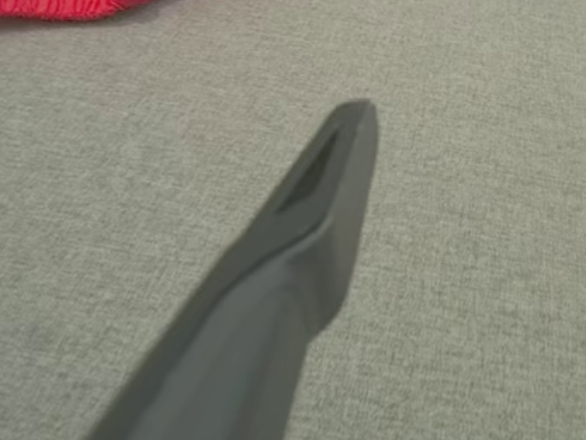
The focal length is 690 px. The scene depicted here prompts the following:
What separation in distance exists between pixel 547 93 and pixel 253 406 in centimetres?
25.6

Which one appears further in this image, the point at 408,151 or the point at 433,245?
the point at 408,151

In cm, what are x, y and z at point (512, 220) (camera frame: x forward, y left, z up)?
(24.0, -7.7, -0.2)

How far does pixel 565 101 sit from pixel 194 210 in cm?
16.1

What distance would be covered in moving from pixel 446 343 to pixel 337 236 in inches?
5.39

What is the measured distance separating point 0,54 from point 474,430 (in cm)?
24.2

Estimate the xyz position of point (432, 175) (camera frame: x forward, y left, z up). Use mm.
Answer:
(256, -51, 16)

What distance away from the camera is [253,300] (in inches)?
3.06

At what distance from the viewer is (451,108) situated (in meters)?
0.28

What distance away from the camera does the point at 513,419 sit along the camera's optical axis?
196 mm

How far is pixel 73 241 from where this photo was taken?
0.24 m

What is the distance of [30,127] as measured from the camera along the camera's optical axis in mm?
281

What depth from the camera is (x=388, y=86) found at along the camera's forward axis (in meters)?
0.29

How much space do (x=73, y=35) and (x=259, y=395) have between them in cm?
28.2

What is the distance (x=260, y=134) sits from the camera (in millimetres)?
274

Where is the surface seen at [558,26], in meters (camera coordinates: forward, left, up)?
(0.335, -0.137, 0.101)

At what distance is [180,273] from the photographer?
233 mm

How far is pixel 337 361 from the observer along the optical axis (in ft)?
0.69
